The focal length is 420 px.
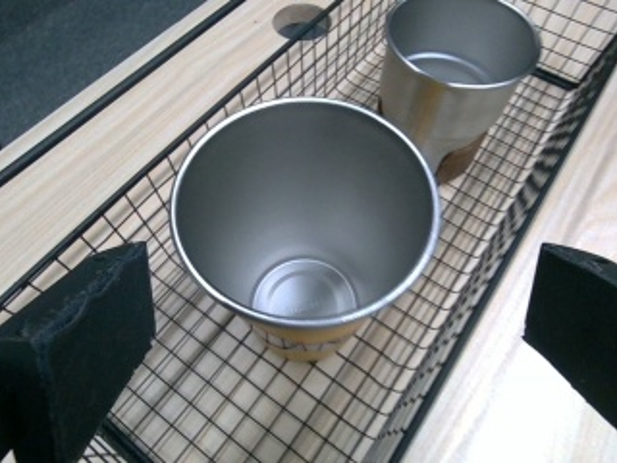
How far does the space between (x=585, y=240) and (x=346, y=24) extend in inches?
9.61

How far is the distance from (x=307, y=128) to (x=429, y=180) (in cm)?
5.5

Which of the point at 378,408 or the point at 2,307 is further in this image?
the point at 378,408

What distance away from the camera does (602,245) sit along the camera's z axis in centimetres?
25.2

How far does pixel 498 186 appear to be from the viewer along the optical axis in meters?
0.273

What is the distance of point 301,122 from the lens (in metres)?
0.163

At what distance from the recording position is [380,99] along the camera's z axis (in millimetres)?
241

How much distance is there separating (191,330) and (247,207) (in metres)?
0.082

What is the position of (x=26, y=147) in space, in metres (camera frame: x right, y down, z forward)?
(-0.198, -0.059, 0.288)

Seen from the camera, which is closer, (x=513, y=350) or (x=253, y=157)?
(x=253, y=157)

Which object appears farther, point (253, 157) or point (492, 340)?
point (492, 340)

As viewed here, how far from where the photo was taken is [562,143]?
20.2 centimetres

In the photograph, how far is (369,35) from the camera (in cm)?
34.0

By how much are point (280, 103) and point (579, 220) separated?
21.2 centimetres

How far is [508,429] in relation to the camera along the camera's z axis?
0.206 meters

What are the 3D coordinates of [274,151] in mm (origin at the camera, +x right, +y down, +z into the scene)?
(-14, -33, 173)

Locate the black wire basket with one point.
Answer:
(184, 384)

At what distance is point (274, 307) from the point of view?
23.2 centimetres
